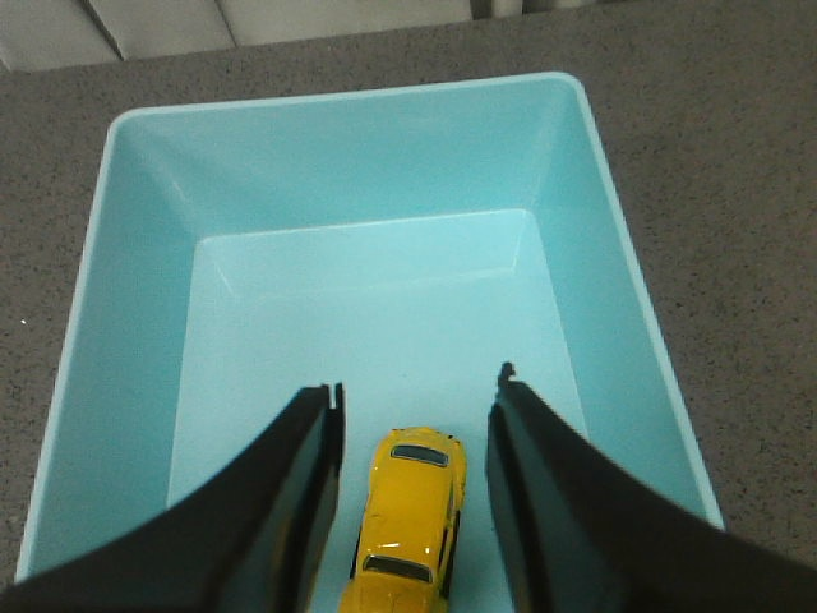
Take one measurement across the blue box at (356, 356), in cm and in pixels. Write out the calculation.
True size ~ 23.6 cm
Opposite edges: (56, 383), (657, 330)
Size in pixels = sqrt((657 - 56)**2 + (383 - 330)**2) = 603 px
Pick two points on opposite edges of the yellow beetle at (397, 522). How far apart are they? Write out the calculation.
True size ~ 4.3 cm
Opposite edges: (364, 517), (457, 531)
Size in pixels = sqrt((457 - 364)**2 + (531 - 517)**2) = 94 px
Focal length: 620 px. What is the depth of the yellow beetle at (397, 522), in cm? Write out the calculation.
Depth = focal length * true size / size in pixels = 620 * 4.3 / 94 = 28.4 cm
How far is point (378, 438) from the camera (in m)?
0.332
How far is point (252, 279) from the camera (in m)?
0.383
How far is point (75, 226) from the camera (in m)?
0.412
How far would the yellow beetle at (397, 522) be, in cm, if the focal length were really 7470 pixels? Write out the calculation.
Depth = focal length * true size / size in pixels = 7470 * 4.3 / 94 = 341.7 cm
